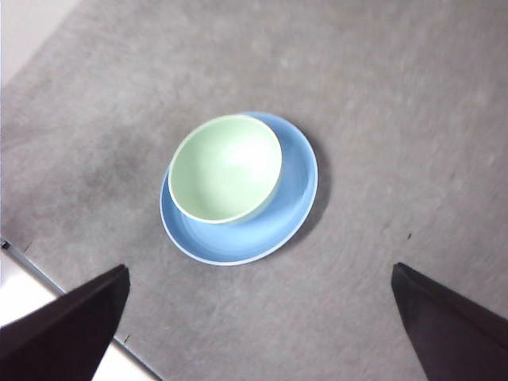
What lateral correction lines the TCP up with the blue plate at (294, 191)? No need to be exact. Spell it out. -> four centimetres right
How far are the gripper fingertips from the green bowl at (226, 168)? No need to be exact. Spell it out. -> thirty-three centimetres
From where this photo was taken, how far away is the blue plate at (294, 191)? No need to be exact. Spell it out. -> forty-two centimetres
